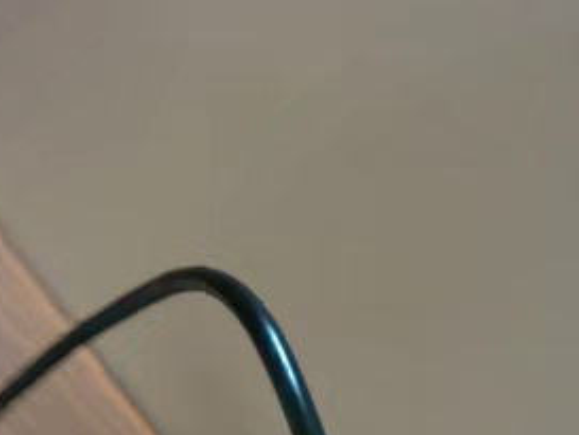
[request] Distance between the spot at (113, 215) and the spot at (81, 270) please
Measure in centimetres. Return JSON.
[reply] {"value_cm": 7.0}
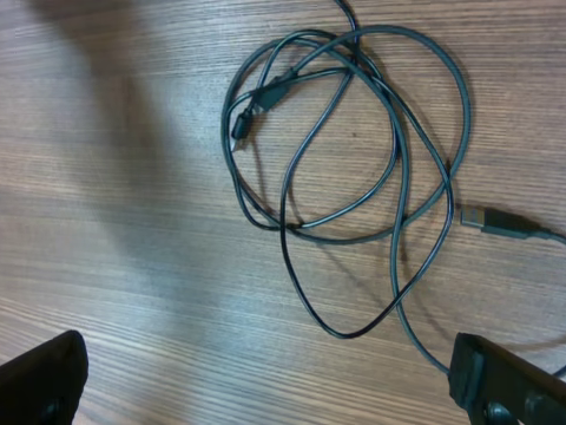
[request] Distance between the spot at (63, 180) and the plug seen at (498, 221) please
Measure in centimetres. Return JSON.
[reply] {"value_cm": 33.7}
